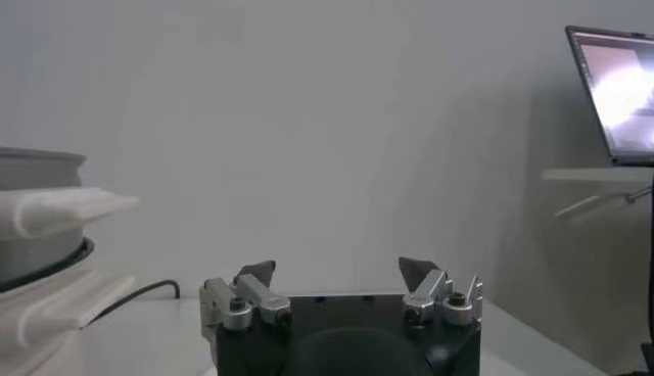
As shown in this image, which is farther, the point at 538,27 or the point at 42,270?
the point at 538,27

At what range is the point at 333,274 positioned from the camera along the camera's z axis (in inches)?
24.34

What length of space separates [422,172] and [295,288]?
32.2cm

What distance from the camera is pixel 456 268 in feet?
2.207

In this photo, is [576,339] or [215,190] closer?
[215,190]

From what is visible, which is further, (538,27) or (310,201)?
(538,27)

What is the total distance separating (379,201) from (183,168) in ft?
1.143

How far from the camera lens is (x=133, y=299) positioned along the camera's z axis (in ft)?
1.712

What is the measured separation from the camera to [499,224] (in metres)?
0.689

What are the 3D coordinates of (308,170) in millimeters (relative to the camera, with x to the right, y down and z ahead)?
(-38, -42, 599)

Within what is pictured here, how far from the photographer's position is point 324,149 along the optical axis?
0.604 m

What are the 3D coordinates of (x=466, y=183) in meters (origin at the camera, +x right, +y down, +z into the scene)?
(0.273, -0.021, 0.669)

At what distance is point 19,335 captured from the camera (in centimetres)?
17.2

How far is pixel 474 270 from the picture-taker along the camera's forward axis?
0.682 m

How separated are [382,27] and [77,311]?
61.7 centimetres

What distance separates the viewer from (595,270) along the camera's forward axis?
2.458 ft

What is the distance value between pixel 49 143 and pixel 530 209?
34.65 inches
